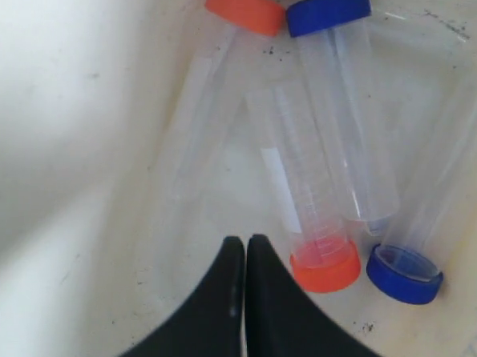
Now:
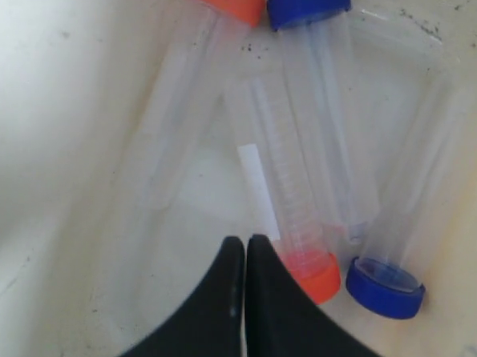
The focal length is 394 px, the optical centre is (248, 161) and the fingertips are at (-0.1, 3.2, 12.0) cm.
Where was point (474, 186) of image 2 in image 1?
out of view
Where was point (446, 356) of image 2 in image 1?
[456, 342]
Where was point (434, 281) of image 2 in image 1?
[452, 270]
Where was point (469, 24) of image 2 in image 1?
out of view
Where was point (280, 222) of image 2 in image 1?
[301, 217]
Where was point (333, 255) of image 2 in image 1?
[353, 245]
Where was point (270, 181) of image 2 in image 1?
[291, 181]
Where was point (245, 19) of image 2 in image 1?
[263, 32]
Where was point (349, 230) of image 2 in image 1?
[368, 224]
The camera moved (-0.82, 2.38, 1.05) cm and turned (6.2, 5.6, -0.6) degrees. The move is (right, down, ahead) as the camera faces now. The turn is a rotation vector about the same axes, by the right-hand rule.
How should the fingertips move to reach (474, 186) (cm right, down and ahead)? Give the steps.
Match in image 1: out of view, so can't triangulate
Depth by eye ≈ 18.3 cm
Right of the camera = (x − centre x) × depth / focal length = (474 − 248) × 18.3 / 394 = 10.5 cm
Down from the camera = (y − centre y) × depth / focal length = (186 − 161) × 18.3 / 394 = 1.2 cm
Offset = (right, down, depth) − fingertips = (10.5, 1.2, 18.3) − (-0.1, 3.2, 12.0) = (10.6, -2.0, 6.3) cm
Between the fingers? no
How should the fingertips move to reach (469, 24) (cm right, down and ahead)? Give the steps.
Match in image 1: out of view, so can't triangulate
Depth by eye ≈ 17.0 cm
Right of the camera ≈ 9.4 cm
Down from the camera ≈ -5.8 cm
Offset = (right, down, depth) − fingertips = (9.4, -5.8, 17.0) − (-0.1, 3.2, 12.0) = (9.5, -9.0, 5.0) cm
Between the fingers? no
